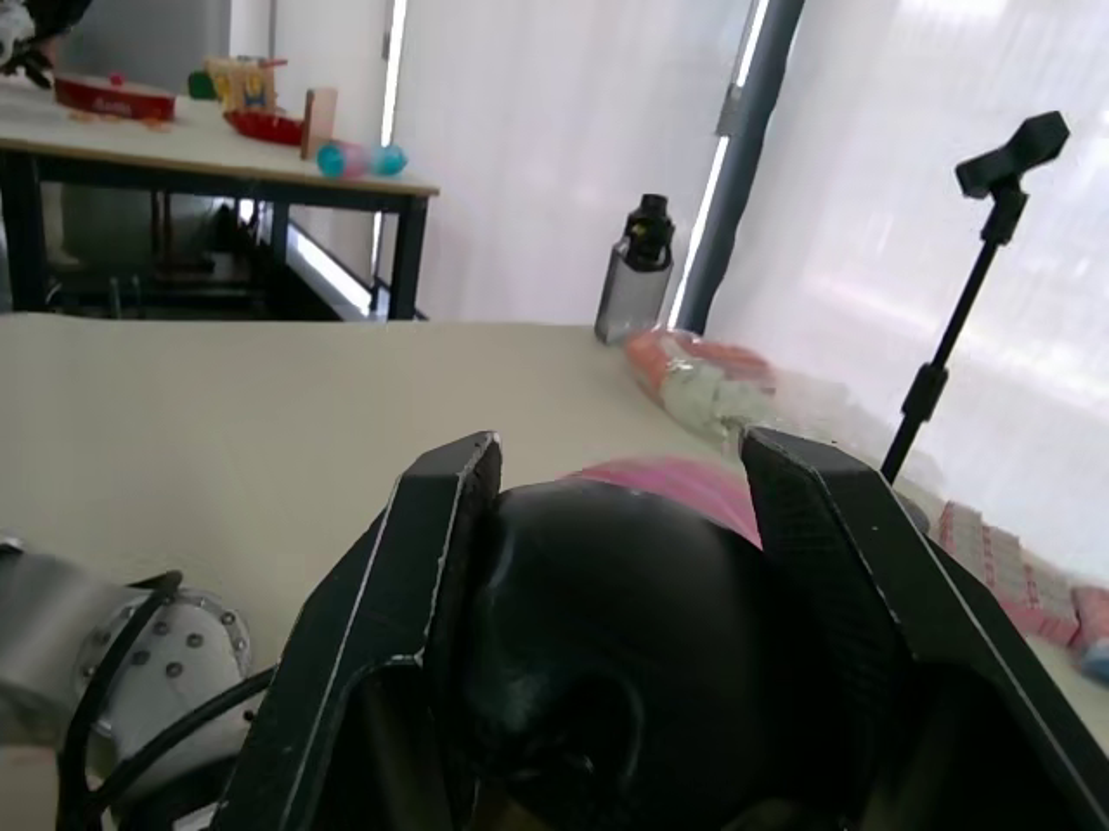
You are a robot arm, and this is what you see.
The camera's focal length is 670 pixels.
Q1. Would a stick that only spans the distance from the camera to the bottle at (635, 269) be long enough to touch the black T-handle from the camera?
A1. Yes.

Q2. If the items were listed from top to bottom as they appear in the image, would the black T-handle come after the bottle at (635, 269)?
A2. Yes.

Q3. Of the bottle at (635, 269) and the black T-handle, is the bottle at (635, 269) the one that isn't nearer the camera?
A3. Yes.

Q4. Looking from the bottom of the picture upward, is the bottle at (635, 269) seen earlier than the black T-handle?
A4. No.

